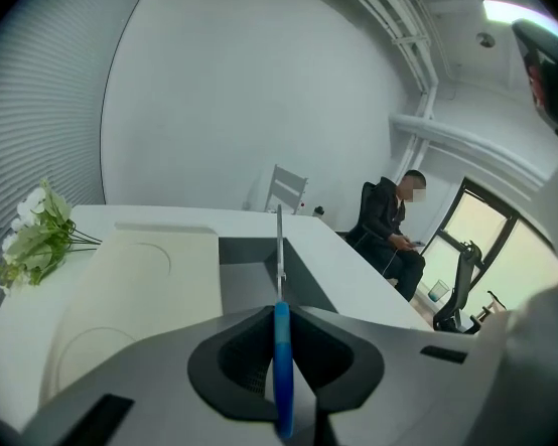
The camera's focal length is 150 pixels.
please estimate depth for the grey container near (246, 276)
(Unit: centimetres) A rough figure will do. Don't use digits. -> Twenty-three centimetres
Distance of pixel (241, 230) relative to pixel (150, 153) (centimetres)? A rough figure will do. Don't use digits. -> One hundred eight centimetres
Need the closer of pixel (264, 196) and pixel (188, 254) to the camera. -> Pixel (188, 254)
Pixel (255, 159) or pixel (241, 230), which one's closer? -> Pixel (241, 230)
